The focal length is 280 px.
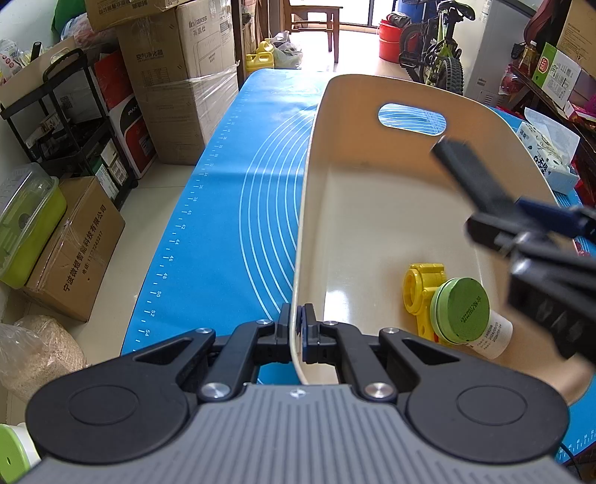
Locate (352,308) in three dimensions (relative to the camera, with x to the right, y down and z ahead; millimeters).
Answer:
(45, 54, 228)

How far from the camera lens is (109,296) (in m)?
0.697

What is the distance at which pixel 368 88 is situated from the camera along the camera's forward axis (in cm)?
25.1

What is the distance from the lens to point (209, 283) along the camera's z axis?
0.243 meters

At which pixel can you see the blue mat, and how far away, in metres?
(238,194), 0.305 metres

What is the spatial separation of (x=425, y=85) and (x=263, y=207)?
223 mm

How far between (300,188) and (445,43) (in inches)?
36.79

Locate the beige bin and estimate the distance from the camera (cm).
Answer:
(373,209), 29.1 cm

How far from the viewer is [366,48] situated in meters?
1.921

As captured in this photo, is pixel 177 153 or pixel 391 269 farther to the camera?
pixel 177 153

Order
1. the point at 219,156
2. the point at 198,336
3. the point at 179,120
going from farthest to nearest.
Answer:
the point at 179,120
the point at 219,156
the point at 198,336

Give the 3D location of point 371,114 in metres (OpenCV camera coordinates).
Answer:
(0.080, -0.141, 0.274)

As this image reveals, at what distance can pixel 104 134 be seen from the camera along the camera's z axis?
0.733 meters

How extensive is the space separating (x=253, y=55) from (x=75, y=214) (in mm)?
1130

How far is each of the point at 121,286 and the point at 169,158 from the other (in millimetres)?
556

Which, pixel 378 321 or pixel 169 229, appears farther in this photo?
pixel 169 229

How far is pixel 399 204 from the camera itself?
0.971 ft

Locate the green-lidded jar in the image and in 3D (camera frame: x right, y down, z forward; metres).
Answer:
(464, 311), at (0.115, 0.047, 0.165)

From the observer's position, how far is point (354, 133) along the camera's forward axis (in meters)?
0.293

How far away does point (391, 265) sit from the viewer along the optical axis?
0.253 m
